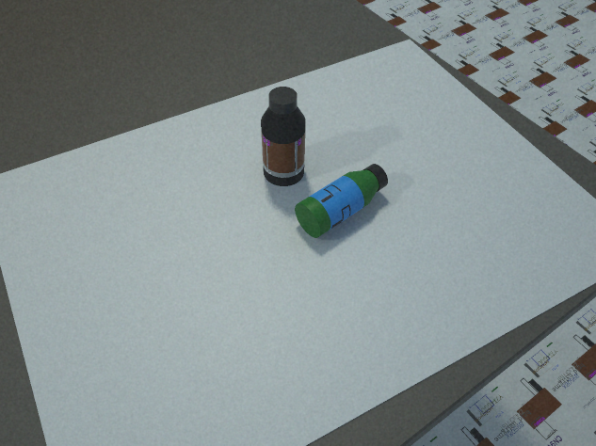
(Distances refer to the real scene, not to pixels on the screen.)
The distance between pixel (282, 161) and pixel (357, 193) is 9.2 cm.
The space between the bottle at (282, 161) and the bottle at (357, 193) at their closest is 4.3 cm.
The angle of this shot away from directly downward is 39°.
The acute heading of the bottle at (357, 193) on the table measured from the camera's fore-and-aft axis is 50°.
